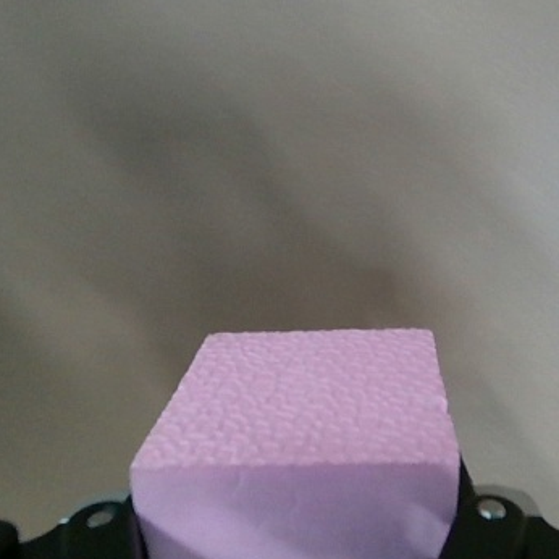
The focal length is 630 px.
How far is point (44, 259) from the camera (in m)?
0.232
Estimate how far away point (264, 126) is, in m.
0.213
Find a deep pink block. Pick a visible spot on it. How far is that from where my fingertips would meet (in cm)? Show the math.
Where the fingertips would meet: at (314, 449), depth ≈ 16.4 cm
Deep pink block: at (296, 469), depth ≈ 10.7 cm
Ahead = object depth - fingertip depth = 10.7 - 16.4 = -5.7 cm
Right of the fingertips ≈ 0.1 cm
Down from the fingertips ≈ -1.7 cm
Distance = sqrt(ahead^2 + right^2 + down^2) = sqrt((-5.7)^2 + 0.1^2 + (-1.7)^2) = 5.9 cm
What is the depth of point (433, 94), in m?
0.203
